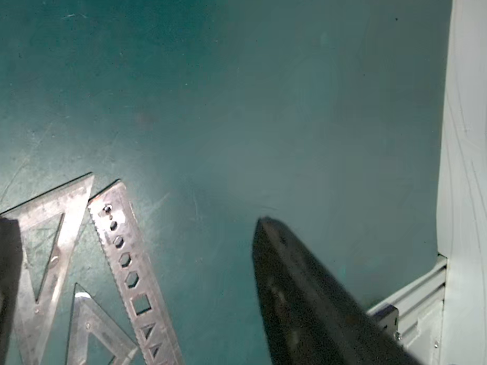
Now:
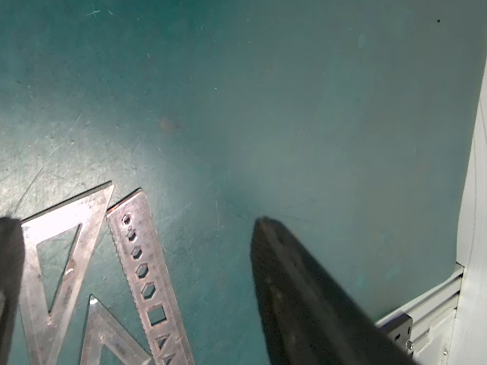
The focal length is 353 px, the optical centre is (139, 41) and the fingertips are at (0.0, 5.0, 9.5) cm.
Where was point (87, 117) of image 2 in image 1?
[66, 112]
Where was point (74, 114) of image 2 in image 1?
[54, 109]
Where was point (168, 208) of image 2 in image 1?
[147, 199]
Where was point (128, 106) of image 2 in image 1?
[104, 102]
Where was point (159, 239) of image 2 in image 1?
[140, 229]
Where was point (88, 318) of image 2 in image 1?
[74, 306]
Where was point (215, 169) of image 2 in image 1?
[190, 163]
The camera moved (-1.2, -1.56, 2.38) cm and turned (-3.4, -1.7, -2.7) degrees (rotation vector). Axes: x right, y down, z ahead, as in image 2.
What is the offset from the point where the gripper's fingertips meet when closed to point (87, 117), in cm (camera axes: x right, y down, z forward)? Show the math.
In image 1: (66, 112)
Lens distortion: small
With the camera's turn undone = (66, 112) rotated by (3.4, 1.7, 2.7) degrees = (75, 87)
Disparity in y = 87 - 117 = -30 px
Pixels from centre = 87 - 41 = 46 px
Depth = (focal length * move down - pixels from centre * move ahead) / disparity = (353 * (-1.56) - 46 * 2.38) / (-30) = (-550.68 - 109.48) / (-30) = -660.16 / (-30) = 22.0 cm
Right of the camera: about -3.2 cm
Down from the camera: about 4.4 cm
Offset = (right, down, depth) - fingertips = (-3.2, 4.4, 22.0) - (0.0, 5.0, 9.5) = (-3.2, -0.6, 12.5) cm
Is that point where the fingertips would close? no
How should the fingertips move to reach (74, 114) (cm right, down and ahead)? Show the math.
In image 1: (54, 109)
Lens distortion: small
With the camera's turn undone = (54, 109) rotated by (3.4, 1.7, 2.7) degrees = (63, 83)
Disparity in y = 83 - 114 = -31 px
Pixels from centre = 83 - 41 = 42 px
Depth = (focal length * move down - pixels from centre * move ahead) / disparity = (353 * (-1.56) - 42 * 2.38) / (-31) = (-550.68 - 99.96) / (-31) = -650.64 / (-31) = 21.0 cm
Right of the camera: about -3.9 cm
Down from the camera: about 4.1 cm
Offset = (right, down, depth) - fingertips = (-3.9, 4.1, 21.0) - (0.0, 5.0, 9.5) = (-3.9, -0.9, 11.5) cm
Is that point where the fingertips would close? no
